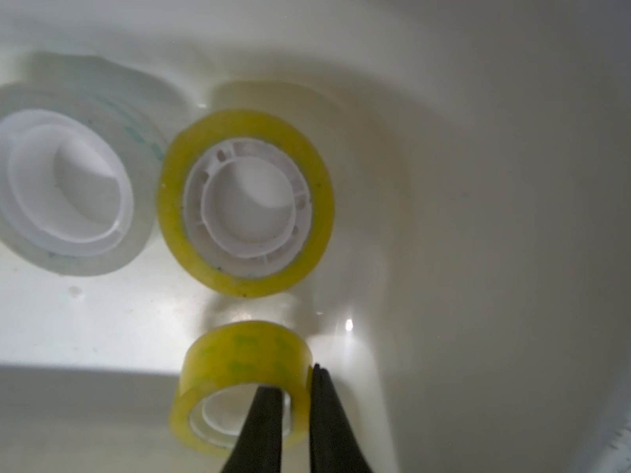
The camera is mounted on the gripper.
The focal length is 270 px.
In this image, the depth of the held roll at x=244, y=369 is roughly 79 mm.
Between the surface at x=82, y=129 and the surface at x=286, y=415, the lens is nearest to the surface at x=82, y=129.
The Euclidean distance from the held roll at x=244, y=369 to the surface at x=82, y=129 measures 73 mm.
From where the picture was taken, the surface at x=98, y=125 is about 60 mm away.
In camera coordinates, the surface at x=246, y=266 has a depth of 78 mm.
